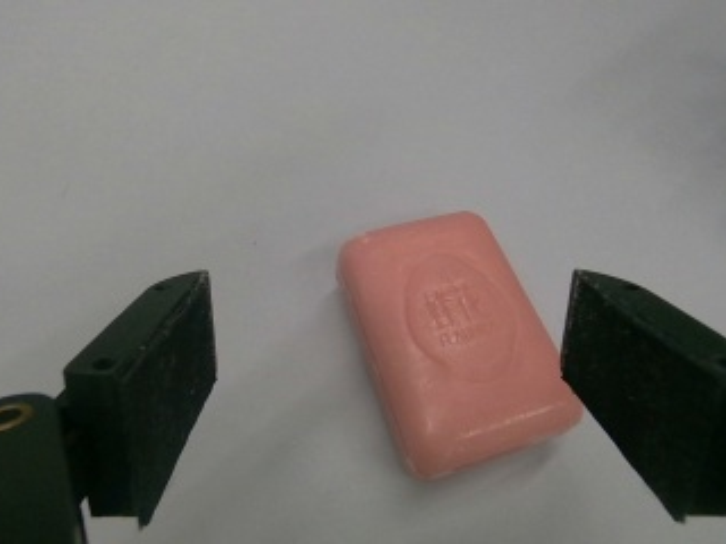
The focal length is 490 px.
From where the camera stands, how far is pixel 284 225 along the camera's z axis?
191 mm

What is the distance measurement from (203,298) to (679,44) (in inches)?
12.47

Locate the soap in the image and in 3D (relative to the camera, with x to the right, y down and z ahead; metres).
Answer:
[454,338], at (0.026, 0.019, 0.141)

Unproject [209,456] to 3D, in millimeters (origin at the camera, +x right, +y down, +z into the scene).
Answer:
(-46, 55, 144)

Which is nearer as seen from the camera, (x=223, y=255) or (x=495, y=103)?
(x=223, y=255)

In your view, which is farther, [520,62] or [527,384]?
[520,62]

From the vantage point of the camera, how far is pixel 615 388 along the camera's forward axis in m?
0.085

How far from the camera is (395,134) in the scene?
22.4 cm

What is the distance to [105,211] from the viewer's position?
18.6 cm

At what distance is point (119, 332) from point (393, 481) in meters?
0.102

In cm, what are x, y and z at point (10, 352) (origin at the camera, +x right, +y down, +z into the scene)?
(-11.6, 2.6, 15.3)

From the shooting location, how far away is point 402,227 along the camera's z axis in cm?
16.2

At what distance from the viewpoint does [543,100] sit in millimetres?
247

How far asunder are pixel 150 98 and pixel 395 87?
0.117 m

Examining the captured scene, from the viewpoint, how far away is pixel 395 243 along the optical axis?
0.157 meters

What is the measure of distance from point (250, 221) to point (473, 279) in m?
0.089

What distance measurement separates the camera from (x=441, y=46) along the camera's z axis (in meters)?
0.265

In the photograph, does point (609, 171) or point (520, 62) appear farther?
point (520, 62)
